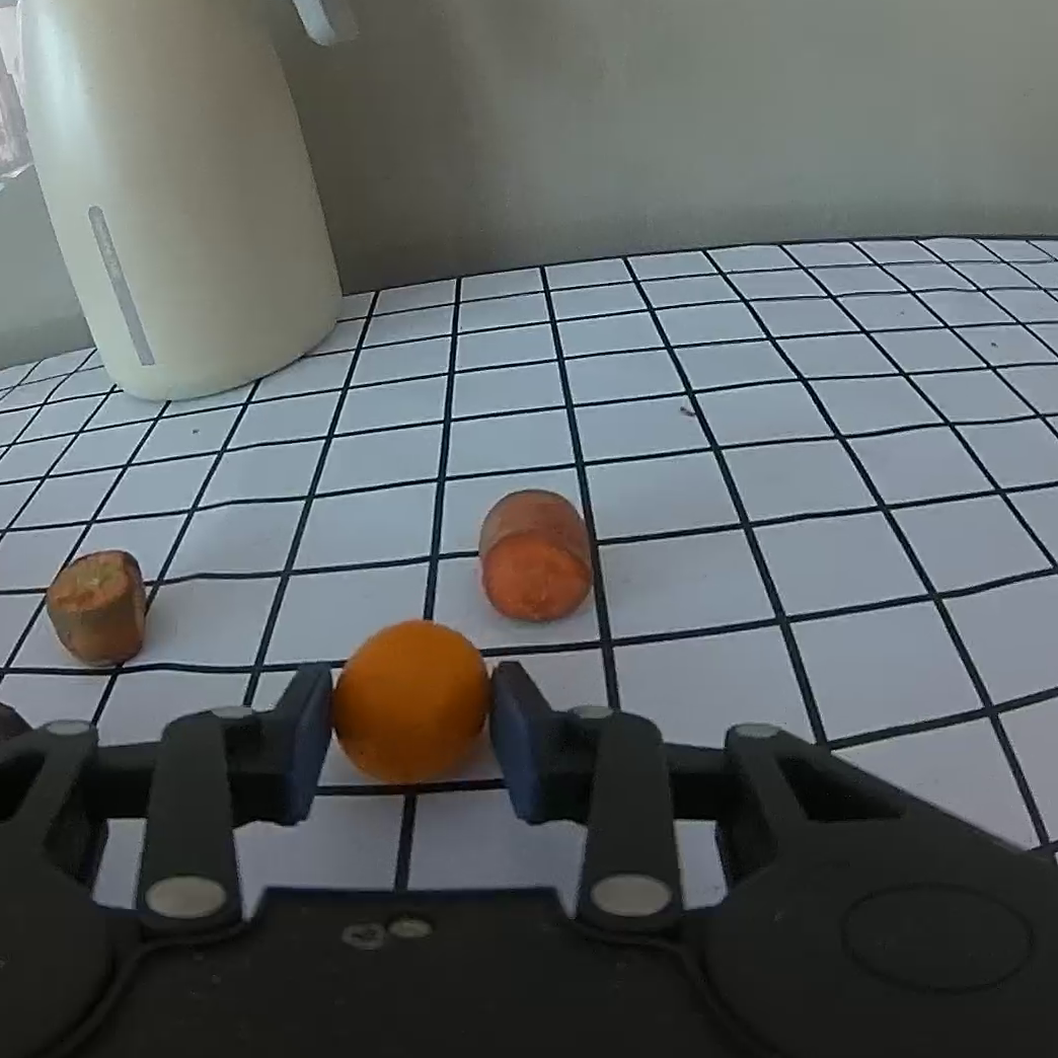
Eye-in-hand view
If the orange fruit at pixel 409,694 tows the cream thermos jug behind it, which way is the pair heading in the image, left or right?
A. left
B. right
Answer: B
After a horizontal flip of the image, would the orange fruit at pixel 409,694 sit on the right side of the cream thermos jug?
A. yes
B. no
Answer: B
